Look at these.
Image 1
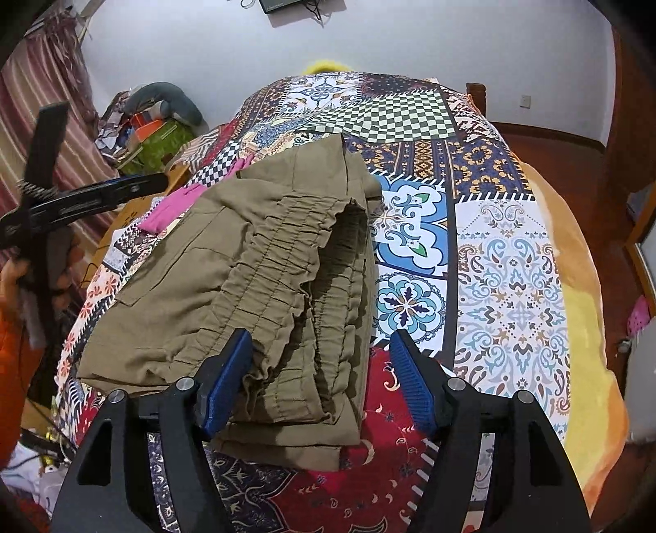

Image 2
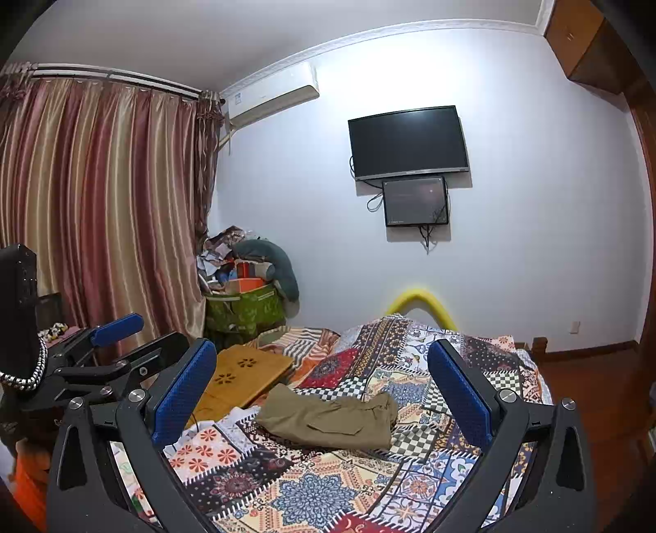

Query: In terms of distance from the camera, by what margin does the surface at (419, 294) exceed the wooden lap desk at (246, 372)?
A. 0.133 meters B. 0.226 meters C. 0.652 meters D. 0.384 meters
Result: C
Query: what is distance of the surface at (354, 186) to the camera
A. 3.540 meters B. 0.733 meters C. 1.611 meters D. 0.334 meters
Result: C
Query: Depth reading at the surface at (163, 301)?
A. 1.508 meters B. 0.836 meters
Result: A
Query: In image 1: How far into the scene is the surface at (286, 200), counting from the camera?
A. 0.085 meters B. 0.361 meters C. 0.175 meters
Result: C
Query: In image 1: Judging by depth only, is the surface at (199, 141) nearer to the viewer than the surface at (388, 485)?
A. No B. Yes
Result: A
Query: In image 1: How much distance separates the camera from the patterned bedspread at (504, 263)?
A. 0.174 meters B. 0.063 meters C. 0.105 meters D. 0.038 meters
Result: A
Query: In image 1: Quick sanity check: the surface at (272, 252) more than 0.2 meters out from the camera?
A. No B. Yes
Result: A
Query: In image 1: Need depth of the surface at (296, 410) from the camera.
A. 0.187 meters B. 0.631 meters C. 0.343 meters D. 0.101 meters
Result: D
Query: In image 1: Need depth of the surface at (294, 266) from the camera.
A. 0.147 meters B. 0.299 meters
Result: A
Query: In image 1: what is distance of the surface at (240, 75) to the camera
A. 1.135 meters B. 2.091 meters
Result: A
